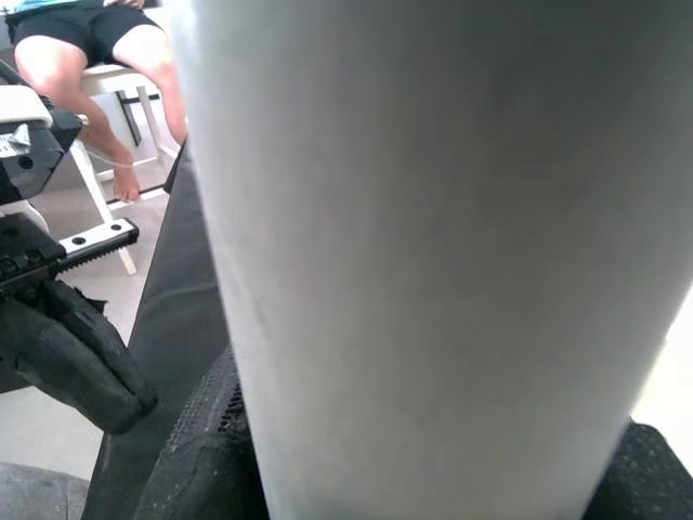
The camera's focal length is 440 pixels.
* **camera range gap the point at [80, 376] over the point at [258, 319] (inches):** 4
* **estimated depth of the point at [263, 42] (inches):** 2
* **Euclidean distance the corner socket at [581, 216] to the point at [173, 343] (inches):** not in frame
* **leg pixel:** [433, 250]
